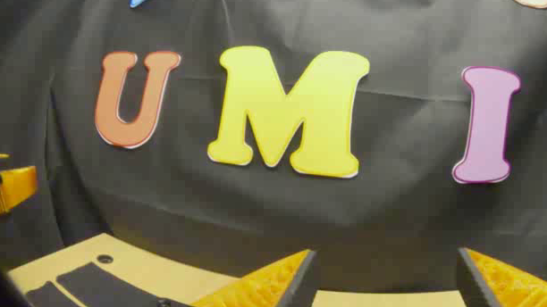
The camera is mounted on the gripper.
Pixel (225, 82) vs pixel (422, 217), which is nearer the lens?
pixel (422, 217)
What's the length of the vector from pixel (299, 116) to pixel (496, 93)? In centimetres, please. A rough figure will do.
61
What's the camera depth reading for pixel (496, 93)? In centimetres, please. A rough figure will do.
65
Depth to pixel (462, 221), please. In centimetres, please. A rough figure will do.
66
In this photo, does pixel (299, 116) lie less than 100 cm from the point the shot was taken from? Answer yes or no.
Yes.
